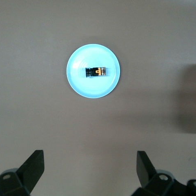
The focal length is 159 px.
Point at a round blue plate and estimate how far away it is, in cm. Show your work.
Position in the image: (78, 83)
Edge pixels: (66, 71), (120, 71)
Size in the image = 120 - 66 = 54 px
Actual size ≈ 18.9 cm
Depth = focal length · actual size / size in the image = 159 · 18.9 / 54 = 55.6 cm
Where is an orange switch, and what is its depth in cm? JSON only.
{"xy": [96, 72], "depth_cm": 53.6}
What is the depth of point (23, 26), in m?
0.55
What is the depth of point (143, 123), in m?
0.60
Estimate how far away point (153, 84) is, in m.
0.57
